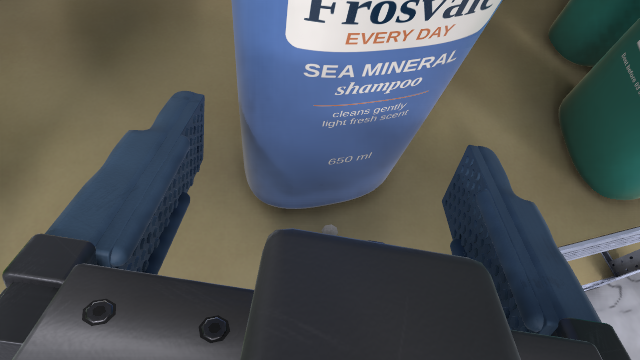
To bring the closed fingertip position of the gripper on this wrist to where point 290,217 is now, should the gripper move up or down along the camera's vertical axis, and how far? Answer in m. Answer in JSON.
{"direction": "down", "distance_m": 0.031}

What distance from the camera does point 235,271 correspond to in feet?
0.68

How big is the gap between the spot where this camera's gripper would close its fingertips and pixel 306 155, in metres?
0.02

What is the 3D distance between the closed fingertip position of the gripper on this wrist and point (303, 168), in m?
0.03

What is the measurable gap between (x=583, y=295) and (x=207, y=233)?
166 mm

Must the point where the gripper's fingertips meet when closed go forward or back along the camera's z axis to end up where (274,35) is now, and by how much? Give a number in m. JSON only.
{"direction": "back", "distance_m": 0.037}

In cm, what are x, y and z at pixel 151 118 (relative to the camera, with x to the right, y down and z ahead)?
(-9.7, -3.6, 24.3)

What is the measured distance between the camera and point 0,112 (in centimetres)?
23.1

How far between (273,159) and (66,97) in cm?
14.5

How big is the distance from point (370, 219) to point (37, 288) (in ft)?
0.57

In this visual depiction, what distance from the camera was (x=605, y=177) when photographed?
252 millimetres

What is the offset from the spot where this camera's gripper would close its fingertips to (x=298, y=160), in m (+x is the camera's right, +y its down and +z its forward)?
(-0.014, 0.002, 0.022)

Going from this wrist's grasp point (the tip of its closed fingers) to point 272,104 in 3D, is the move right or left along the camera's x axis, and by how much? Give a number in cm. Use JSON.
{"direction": "left", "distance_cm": 2.1}

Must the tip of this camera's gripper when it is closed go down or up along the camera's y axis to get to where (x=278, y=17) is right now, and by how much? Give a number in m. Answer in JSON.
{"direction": "up", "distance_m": 0.034}

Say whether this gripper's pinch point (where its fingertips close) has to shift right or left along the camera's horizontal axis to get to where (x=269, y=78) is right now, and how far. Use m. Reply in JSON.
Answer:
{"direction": "left", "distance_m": 0.021}

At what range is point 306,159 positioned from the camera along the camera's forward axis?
179mm

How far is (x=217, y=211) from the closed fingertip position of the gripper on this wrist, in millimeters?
91

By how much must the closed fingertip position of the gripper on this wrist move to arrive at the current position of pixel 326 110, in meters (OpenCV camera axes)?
(-0.002, -0.014, -0.008)

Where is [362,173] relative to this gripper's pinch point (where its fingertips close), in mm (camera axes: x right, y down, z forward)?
(16, 8, 47)

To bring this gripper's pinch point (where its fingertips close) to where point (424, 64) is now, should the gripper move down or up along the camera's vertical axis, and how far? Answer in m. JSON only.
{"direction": "up", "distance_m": 0.028}
